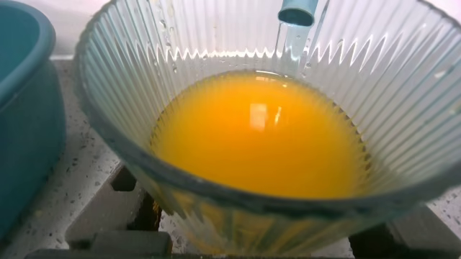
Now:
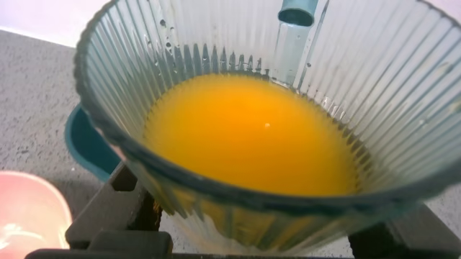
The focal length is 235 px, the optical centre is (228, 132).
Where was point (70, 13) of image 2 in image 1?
out of view
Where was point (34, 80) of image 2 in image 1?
out of view
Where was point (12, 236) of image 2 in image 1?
out of view
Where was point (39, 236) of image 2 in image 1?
out of view
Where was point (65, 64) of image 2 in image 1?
out of view
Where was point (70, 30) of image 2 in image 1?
out of view
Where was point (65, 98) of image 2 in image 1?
out of view
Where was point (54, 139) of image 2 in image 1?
out of view
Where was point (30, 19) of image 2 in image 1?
out of view
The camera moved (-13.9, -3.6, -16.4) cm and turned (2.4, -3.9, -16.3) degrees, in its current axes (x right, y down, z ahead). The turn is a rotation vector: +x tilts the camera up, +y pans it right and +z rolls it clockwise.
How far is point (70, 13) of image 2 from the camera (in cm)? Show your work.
In image 1: out of view, so can't triangulate
Estimated depth ≈ 38.2 cm
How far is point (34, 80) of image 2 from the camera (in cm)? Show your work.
In image 1: out of view, so can't triangulate
Estimated depth ≈ 36.5 cm
